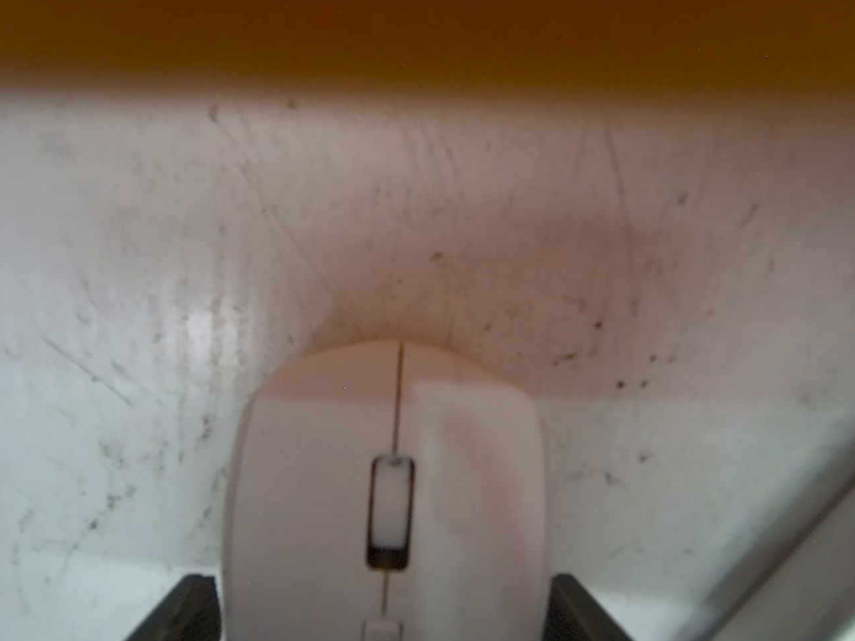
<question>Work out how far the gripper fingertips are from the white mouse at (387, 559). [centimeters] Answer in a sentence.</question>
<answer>The gap from the gripper tips to the white mouse at (387, 559) is around 3.0 cm.</answer>
